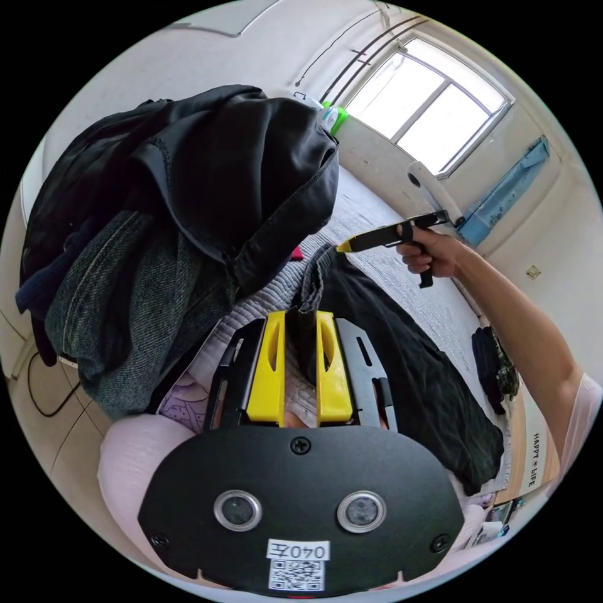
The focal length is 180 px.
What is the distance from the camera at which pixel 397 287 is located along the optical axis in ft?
1.74

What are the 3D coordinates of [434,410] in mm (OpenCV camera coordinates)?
(284, 221, 281)

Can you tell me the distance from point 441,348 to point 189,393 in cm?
70.4

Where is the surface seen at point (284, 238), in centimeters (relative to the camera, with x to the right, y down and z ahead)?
(-1.7, -6.6, 16.0)

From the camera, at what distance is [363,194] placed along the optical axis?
4.311ft

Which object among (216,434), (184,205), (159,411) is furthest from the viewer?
(159,411)

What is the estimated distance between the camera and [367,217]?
2.825ft

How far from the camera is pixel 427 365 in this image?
33.9 cm

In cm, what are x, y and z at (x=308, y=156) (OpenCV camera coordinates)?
(0.6, -16.0, 14.6)

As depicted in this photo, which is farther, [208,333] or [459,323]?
[459,323]

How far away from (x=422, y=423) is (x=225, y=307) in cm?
38.5

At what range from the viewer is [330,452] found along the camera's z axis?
1.72 inches

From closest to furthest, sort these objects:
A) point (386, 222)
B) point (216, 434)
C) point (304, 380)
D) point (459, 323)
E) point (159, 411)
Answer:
point (216, 434) → point (159, 411) → point (304, 380) → point (459, 323) → point (386, 222)

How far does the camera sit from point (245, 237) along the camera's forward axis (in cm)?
14.4

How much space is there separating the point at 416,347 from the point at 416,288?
41.2cm

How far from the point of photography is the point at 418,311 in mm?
536

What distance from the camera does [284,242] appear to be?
0.533 feet

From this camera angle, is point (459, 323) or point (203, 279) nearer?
point (203, 279)

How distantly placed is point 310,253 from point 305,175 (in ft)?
0.68

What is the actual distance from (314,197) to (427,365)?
1.353ft

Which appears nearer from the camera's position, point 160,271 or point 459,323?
point 160,271

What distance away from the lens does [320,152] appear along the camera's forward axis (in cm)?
15.4

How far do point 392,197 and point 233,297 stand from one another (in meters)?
2.60
